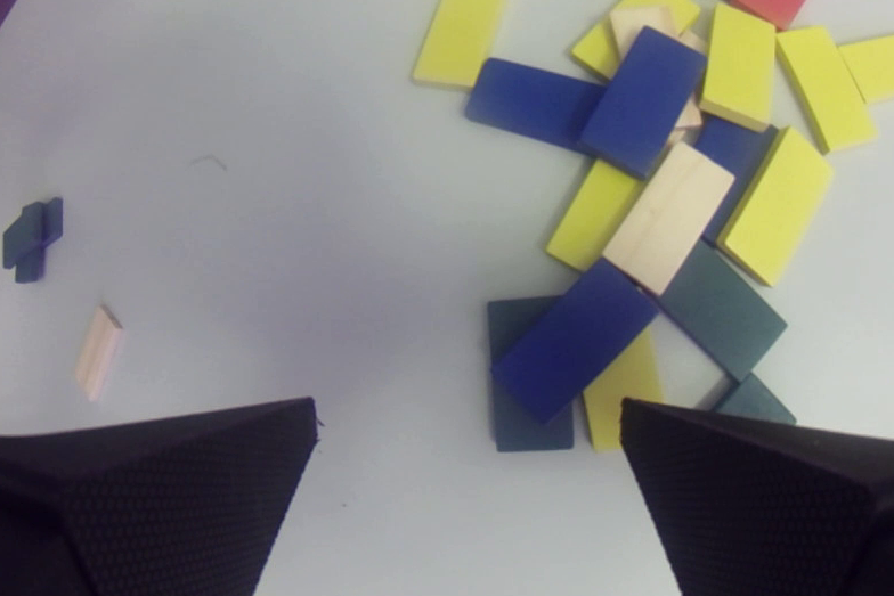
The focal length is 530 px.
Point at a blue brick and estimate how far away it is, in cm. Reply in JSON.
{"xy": [576, 339], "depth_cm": 13.1}
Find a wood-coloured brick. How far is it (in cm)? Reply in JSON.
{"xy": [672, 225], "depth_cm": 12.9}
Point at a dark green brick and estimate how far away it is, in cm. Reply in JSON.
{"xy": [530, 431], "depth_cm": 13.7}
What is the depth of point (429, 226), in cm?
15.5
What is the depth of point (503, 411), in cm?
13.9
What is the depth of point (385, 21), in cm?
16.9
